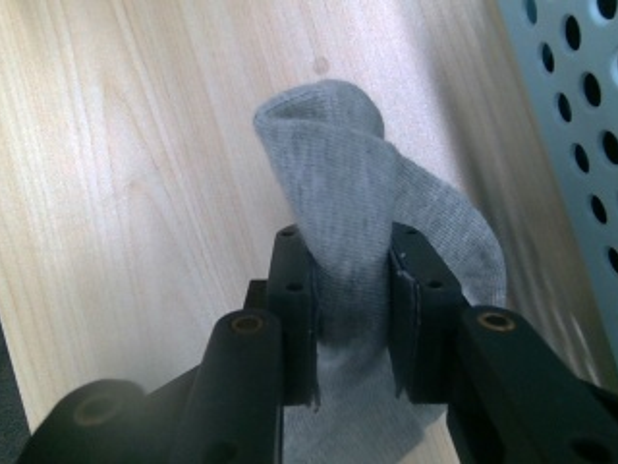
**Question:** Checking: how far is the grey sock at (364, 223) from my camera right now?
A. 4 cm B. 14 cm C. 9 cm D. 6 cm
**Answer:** C

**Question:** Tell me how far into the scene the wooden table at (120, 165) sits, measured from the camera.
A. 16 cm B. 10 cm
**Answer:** A

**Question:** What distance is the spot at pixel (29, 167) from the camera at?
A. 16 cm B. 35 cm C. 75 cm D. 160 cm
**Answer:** A

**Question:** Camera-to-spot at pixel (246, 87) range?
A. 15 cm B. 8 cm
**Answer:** A

